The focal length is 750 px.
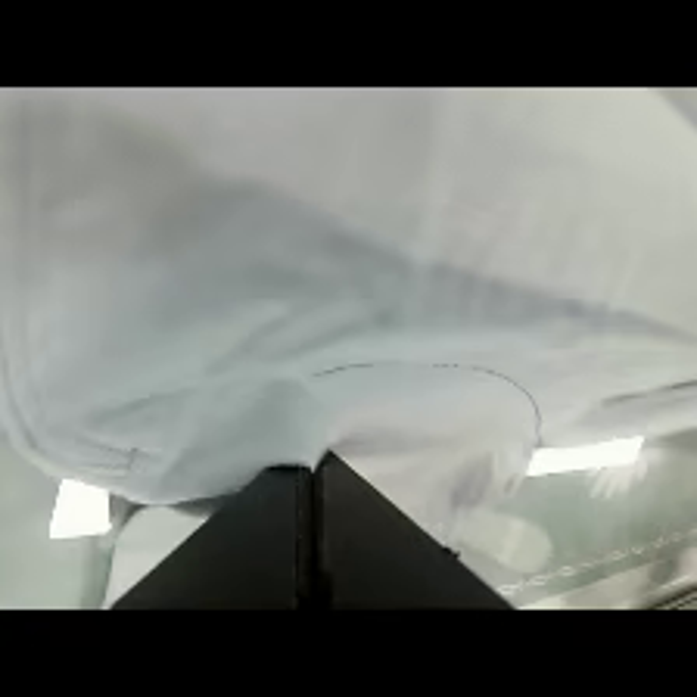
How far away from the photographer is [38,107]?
176 mm

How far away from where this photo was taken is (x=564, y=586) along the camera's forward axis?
19.33 inches

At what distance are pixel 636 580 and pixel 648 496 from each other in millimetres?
93

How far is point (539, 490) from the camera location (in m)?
0.41

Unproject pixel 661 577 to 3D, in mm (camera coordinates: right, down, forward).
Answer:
(275, 177, 610)

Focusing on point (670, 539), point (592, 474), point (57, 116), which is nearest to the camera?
point (57, 116)

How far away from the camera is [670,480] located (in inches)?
21.03

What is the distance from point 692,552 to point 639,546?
0.12m

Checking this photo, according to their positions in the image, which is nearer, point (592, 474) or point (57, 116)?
point (57, 116)

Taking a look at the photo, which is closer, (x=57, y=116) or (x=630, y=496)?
(x=57, y=116)

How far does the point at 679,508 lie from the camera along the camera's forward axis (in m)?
0.57

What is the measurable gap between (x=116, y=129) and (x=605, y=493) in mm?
392

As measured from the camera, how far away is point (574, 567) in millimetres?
489

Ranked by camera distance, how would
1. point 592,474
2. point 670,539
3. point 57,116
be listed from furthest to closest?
point 670,539
point 592,474
point 57,116

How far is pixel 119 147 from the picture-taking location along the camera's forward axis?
19.1 cm

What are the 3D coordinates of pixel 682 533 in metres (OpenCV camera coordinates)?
(0.287, 0.139, 0.599)

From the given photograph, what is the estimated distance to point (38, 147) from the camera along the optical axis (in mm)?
180

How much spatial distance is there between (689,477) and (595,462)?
0.518ft

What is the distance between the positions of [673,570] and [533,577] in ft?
0.78

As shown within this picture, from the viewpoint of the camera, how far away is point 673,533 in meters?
0.58

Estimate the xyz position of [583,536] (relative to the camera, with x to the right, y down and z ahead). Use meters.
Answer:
(0.166, 0.113, 0.478)

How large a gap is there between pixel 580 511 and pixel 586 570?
7.0 cm
